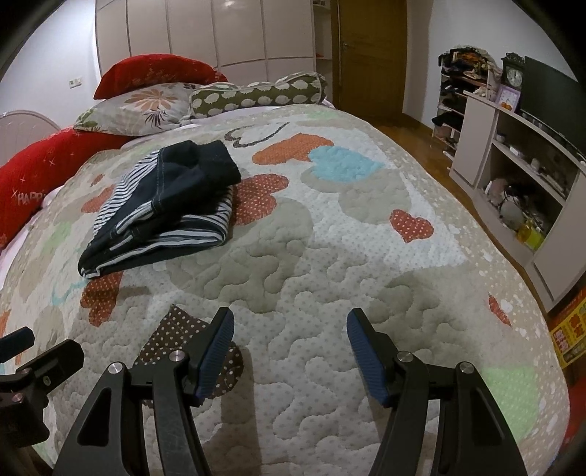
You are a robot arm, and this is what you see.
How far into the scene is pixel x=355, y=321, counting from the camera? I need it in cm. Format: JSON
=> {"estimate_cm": 10.4}
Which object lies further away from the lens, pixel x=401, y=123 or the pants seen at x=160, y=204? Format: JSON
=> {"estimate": "pixel x=401, y=123"}
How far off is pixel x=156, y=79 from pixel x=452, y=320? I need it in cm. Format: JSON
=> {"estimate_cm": 100.7}
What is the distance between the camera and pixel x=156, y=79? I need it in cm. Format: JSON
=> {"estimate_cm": 53.9}
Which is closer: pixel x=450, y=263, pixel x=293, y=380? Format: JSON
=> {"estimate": "pixel x=293, y=380"}
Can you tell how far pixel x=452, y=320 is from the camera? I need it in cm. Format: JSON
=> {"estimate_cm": 12.0}
